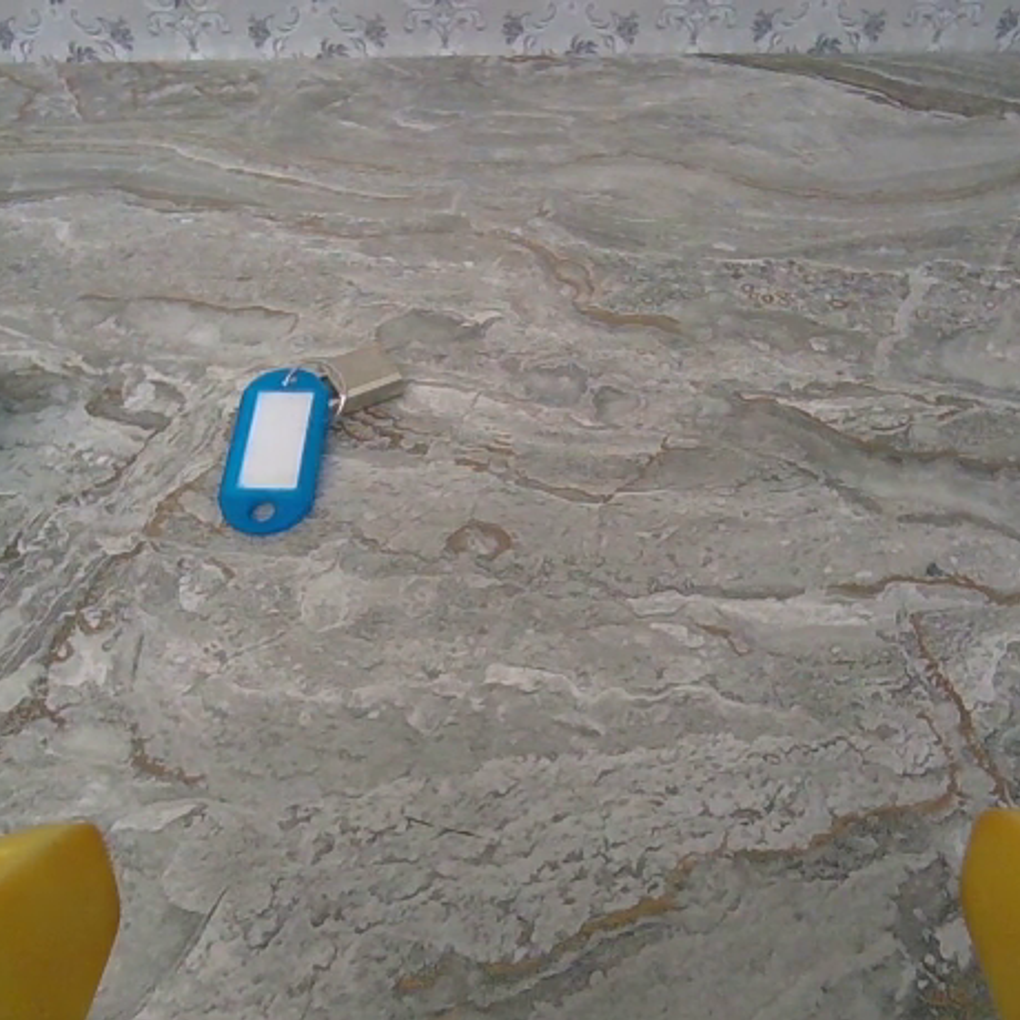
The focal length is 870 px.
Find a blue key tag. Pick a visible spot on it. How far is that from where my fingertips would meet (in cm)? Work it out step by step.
Where the fingertips would meet: pixel (540, 861), depth ≈ 9.3 cm
Blue key tag: pixel (284, 415), depth ≈ 21.6 cm
Ahead = object depth - fingertip depth = 21.6 - 9.3 = 12.3 cm
Right of the fingertips ≈ -6.2 cm
Down from the fingertips ≈ -6.5 cm
Total distance = sqrt(ahead^2 + right^2 + down^2) = sqrt(12.3^2 + (-6.2)^2 + (-6.5)^2) = 15.2 cm
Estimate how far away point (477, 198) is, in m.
0.294
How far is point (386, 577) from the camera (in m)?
0.193
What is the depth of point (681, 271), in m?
0.267
